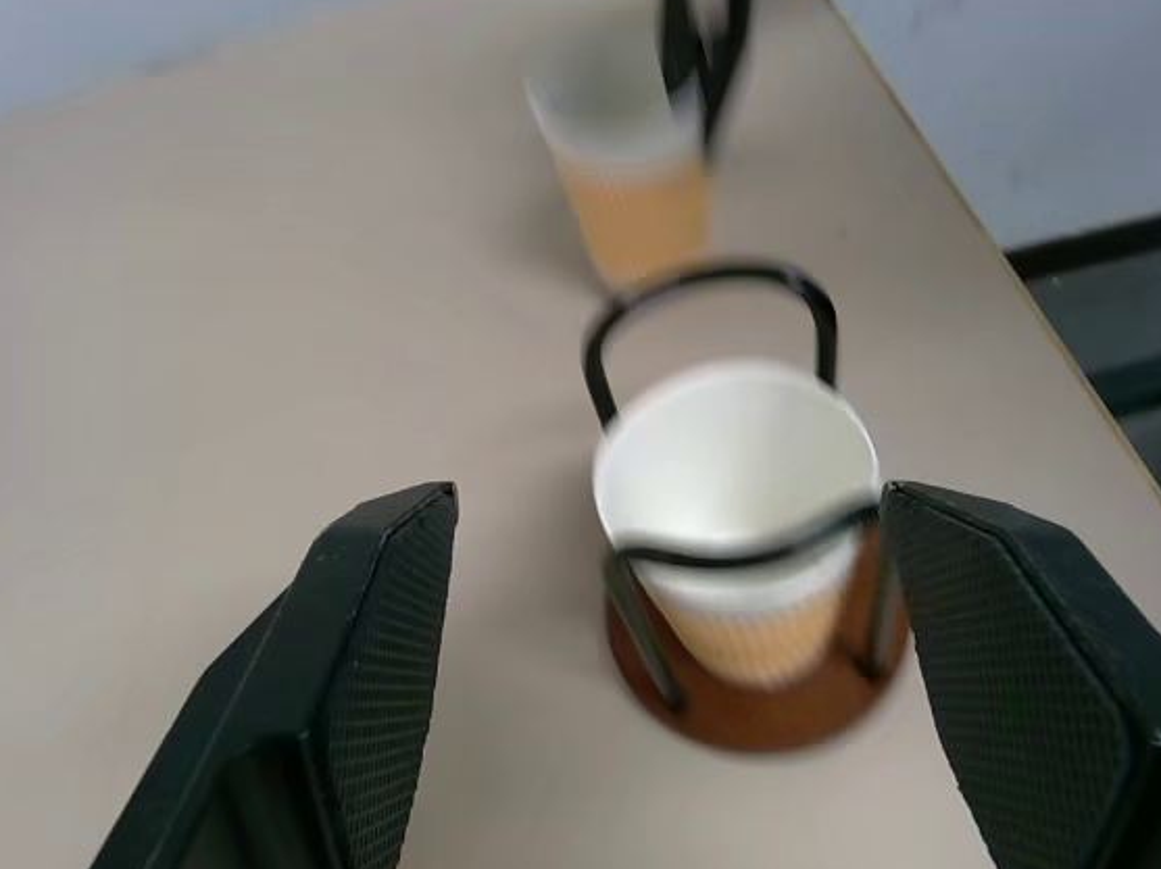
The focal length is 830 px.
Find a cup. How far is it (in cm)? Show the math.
Pixel: (651, 215)
Opposite edges: (561, 183), (700, 127)
Span in pixels = √((700 - 561)² + (183 - 127)²) = 150 px
True span ≈ 6.0 cm
Distance = focal length × true span / span in pixels = 830 × 6.0 / 150 = 33.2 cm
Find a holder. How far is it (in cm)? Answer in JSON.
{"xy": [868, 657], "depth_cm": 27.0}
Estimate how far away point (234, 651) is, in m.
0.067
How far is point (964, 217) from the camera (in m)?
0.375
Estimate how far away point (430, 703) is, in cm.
8.9
